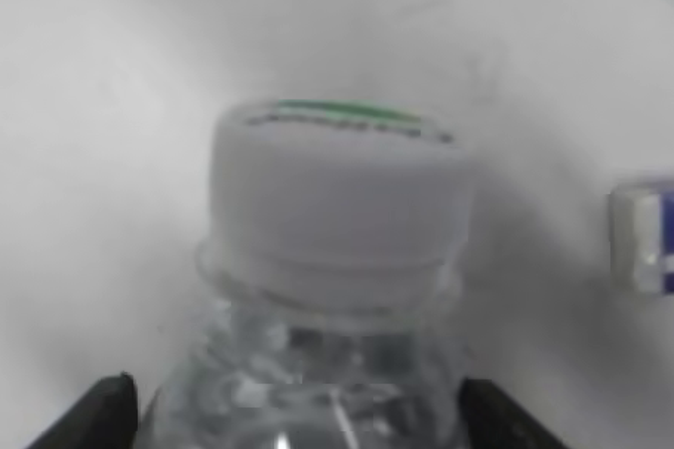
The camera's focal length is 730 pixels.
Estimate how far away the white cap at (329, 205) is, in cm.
15.6
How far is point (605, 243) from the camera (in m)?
0.15
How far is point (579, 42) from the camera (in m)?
0.15
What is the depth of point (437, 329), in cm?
15.7
